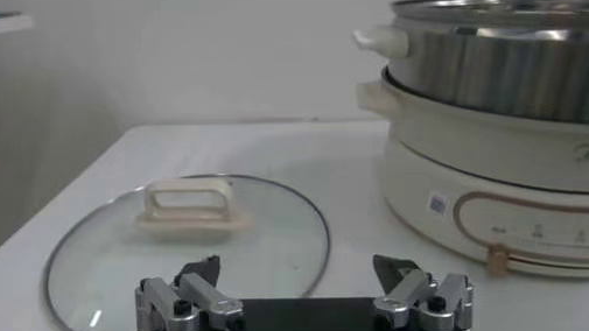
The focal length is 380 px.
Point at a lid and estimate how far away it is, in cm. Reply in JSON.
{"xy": [236, 217], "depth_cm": 39.2}
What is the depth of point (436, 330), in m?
0.15
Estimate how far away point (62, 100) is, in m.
0.74
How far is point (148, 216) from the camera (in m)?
0.40
